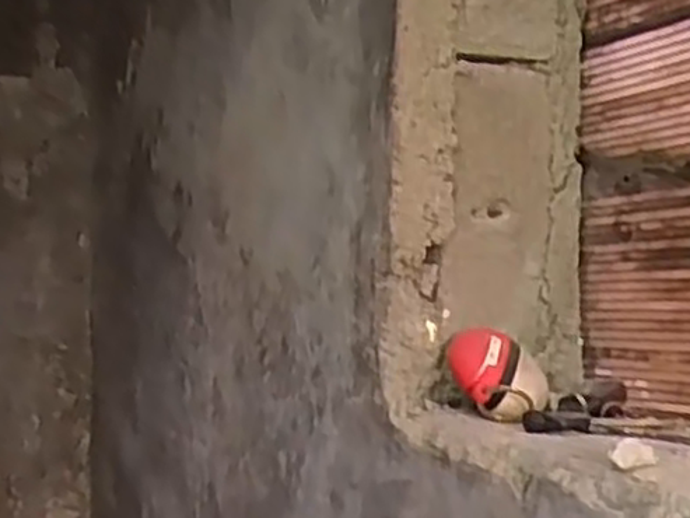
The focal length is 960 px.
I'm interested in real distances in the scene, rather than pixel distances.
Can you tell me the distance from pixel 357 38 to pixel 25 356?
3.260ft

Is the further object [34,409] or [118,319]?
[34,409]

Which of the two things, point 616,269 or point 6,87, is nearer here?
point 616,269

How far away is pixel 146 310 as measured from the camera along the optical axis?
1.127 metres

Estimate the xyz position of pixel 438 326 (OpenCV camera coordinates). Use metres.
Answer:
(0.055, 0.040, 0.568)

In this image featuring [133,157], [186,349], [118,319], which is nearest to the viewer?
[186,349]

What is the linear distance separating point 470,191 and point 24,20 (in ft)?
3.464

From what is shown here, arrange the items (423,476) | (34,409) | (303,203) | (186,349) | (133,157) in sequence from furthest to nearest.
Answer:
(34,409) → (133,157) → (186,349) → (303,203) → (423,476)

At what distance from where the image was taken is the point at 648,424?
49.3 cm

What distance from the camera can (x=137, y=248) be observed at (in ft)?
3.699

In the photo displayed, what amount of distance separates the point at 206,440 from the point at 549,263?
1.343 ft

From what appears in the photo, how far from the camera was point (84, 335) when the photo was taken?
4.730 feet

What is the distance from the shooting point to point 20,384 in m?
1.400

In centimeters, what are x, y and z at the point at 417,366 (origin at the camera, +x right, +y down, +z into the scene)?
(4.2, 6.2, 56.3)

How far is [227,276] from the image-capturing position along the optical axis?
821mm

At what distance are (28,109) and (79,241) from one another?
0.675ft

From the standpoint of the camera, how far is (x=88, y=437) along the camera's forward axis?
141.5cm

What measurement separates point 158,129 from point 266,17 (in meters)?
0.349

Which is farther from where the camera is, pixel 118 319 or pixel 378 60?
pixel 118 319

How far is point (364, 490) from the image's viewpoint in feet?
1.903

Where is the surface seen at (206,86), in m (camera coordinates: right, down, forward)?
(-0.128, -0.160, 0.888)

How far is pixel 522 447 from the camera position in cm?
46.3

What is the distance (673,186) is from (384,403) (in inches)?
8.08
